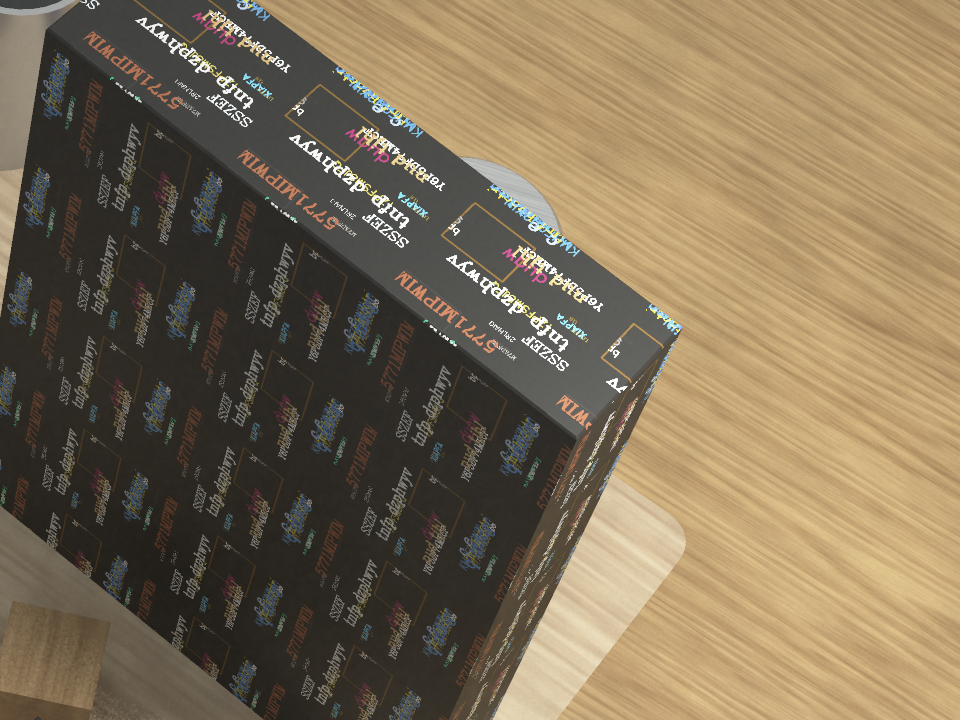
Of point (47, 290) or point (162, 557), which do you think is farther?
point (162, 557)

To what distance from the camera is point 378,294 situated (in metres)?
1.026

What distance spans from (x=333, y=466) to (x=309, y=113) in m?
0.129

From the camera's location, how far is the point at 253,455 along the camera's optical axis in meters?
1.140

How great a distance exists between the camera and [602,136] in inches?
57.21

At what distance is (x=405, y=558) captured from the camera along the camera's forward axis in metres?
1.120

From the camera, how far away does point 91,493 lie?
4.056 ft

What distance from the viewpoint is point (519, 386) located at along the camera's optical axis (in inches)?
39.92

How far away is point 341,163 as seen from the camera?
1.045m

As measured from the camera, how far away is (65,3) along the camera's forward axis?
1295 millimetres

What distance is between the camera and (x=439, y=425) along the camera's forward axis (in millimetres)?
1053

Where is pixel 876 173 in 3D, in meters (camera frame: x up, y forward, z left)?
(0.084, 1.474, -0.179)

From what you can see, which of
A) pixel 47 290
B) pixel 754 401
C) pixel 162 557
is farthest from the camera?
pixel 754 401

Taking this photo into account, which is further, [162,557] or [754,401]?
[754,401]

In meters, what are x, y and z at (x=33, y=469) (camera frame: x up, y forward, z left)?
(-0.042, 1.254, 0.171)

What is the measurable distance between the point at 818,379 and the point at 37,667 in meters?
0.379

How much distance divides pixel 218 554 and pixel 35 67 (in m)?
0.237

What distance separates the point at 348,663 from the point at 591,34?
1.310 feet

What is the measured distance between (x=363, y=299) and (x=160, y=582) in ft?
0.829

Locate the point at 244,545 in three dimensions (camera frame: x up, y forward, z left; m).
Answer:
(-0.067, 1.187, 0.085)

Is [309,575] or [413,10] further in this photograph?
[413,10]

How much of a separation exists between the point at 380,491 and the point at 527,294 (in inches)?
4.19

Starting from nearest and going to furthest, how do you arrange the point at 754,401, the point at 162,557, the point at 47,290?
the point at 47,290 < the point at 162,557 < the point at 754,401
